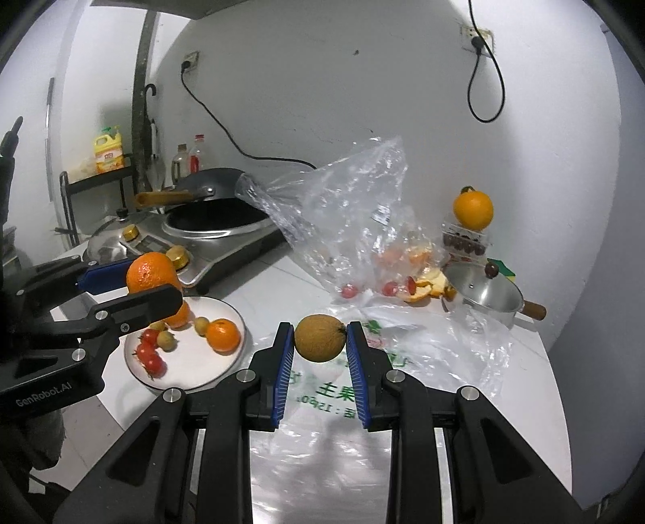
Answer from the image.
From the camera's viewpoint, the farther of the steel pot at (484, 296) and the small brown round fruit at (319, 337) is the steel pot.
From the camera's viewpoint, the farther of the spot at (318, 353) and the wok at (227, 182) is the wok at (227, 182).
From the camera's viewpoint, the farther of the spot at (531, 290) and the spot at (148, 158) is the spot at (148, 158).
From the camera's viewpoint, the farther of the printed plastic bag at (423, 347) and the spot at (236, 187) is the spot at (236, 187).
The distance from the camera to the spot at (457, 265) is 43.0 centimetres.
